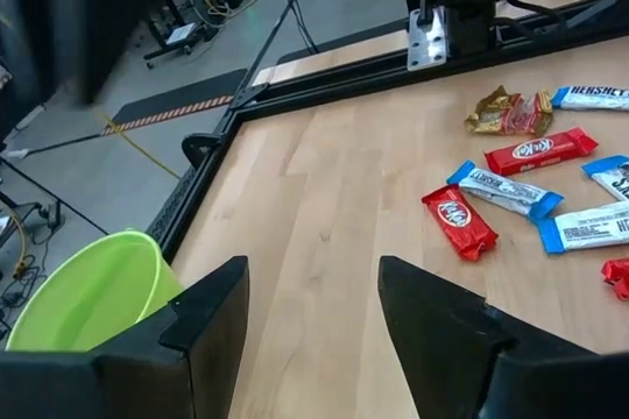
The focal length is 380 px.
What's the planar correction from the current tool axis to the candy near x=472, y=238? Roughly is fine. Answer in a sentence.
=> Shift 150 mm right and 73 mm down.
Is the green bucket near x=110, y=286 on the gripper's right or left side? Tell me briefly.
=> Left, I think.
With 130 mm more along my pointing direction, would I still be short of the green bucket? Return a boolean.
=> True
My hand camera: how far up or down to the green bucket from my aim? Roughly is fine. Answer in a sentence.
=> Go 140 mm down.
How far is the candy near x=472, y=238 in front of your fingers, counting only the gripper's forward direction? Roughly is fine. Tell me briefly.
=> 196 mm in the pointing direction.
